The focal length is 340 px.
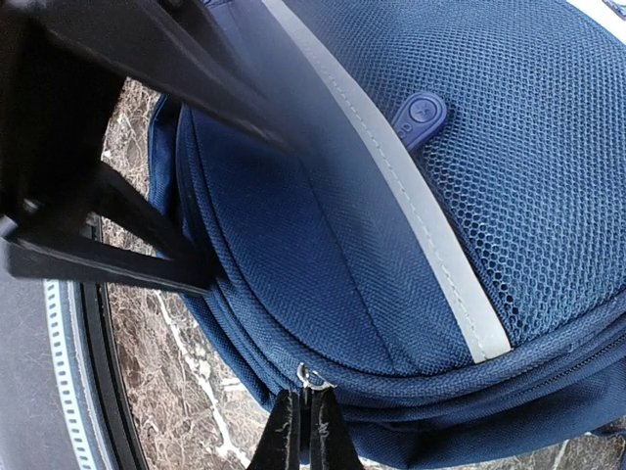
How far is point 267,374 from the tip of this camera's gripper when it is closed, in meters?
0.022

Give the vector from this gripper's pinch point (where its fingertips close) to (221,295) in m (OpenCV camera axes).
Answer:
(-0.030, -0.031, 0.022)

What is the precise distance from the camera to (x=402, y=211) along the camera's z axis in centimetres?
8.8

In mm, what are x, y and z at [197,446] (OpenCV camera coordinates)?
(-83, 165, 217)

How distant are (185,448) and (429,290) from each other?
244mm

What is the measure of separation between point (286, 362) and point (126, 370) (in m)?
0.233

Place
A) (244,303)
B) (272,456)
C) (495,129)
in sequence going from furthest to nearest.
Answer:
(244,303)
(495,129)
(272,456)

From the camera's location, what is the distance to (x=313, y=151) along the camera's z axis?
0.101m

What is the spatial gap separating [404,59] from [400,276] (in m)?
0.070

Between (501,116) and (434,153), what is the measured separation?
0.024 metres

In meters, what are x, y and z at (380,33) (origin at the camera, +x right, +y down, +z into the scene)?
(0.028, -0.072, 0.104)

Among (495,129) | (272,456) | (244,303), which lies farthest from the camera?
(244,303)

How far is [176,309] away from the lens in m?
0.243

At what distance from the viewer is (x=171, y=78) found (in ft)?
0.225

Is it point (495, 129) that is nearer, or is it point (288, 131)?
point (495, 129)

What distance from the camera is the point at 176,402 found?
22.9cm

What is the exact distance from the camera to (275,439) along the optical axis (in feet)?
0.221

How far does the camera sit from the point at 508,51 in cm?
8.1

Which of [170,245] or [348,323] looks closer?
[348,323]

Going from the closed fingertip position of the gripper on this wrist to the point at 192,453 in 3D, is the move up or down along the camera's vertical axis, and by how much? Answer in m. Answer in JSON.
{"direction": "down", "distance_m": 0.121}

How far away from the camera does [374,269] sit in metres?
0.091

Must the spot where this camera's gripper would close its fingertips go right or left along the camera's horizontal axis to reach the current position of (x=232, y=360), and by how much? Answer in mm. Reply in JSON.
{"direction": "left", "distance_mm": 29}

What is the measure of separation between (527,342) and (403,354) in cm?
3.2

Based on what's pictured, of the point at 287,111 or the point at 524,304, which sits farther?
the point at 287,111

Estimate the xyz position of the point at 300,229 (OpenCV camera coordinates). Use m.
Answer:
(-0.001, -0.002, 0.101)

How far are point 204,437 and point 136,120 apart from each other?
29.9cm

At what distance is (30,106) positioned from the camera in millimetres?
60
